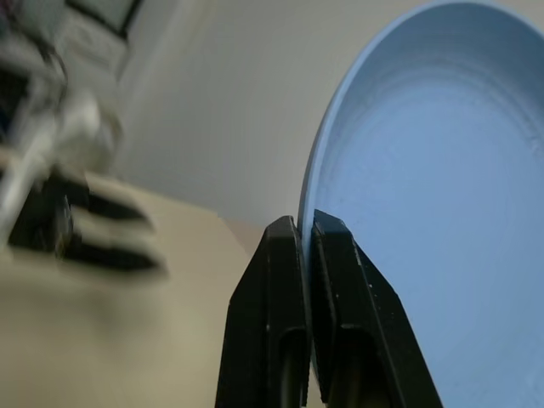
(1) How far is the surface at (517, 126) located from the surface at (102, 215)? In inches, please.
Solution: 11.6 in.
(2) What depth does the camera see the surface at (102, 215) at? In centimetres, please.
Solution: 28.7 cm.
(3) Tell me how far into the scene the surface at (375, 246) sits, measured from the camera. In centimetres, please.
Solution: 11.8 cm.
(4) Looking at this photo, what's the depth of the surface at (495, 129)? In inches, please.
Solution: 5.8 in.
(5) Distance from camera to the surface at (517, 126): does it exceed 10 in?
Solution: No.
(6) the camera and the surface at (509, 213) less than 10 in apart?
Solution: Yes.
